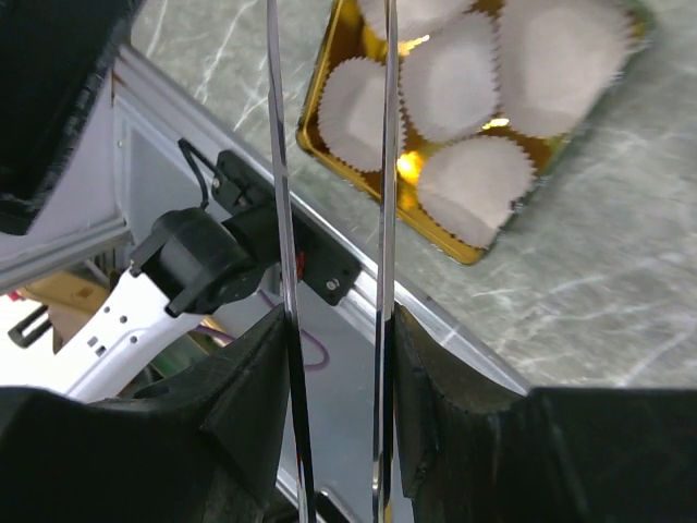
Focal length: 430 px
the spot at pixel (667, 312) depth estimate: 0.28m.
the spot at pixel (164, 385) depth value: 0.08m.
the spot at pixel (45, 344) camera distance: 1.22m.
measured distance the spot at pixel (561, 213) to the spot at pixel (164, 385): 0.29m.
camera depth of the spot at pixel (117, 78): 0.52m.
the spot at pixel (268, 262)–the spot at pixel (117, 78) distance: 0.33m.
